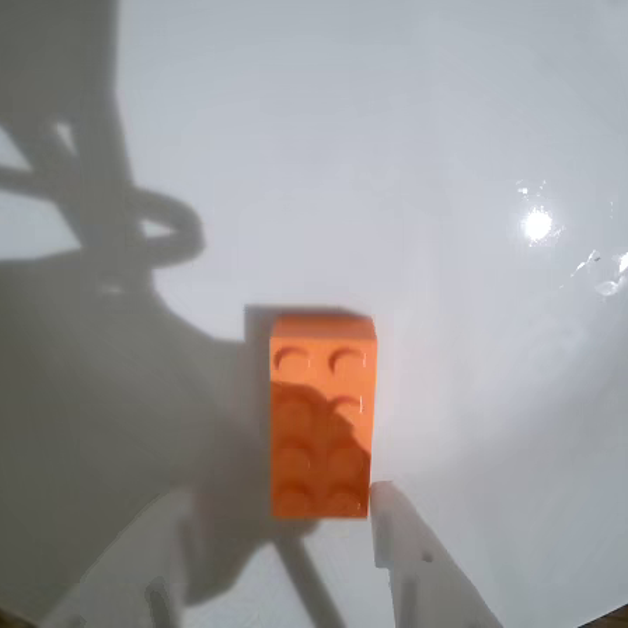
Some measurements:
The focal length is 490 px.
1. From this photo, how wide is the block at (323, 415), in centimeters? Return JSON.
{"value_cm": 1.8}
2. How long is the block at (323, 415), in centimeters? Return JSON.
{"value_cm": 3.8}
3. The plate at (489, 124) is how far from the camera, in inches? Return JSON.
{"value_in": 3.2}
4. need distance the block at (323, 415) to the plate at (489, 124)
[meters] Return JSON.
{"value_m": 0.057}
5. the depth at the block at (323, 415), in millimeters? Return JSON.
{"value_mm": 85}
